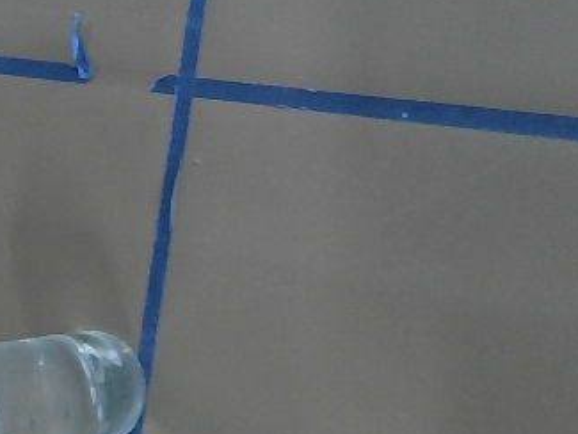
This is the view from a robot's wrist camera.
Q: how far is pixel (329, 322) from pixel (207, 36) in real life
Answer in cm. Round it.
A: about 16 cm
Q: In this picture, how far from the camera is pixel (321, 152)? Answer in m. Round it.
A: about 0.40 m
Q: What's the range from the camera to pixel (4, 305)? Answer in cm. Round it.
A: about 45 cm
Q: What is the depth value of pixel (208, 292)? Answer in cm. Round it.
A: about 41 cm
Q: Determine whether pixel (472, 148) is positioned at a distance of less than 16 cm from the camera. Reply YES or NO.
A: NO
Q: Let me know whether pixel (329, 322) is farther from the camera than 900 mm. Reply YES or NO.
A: NO
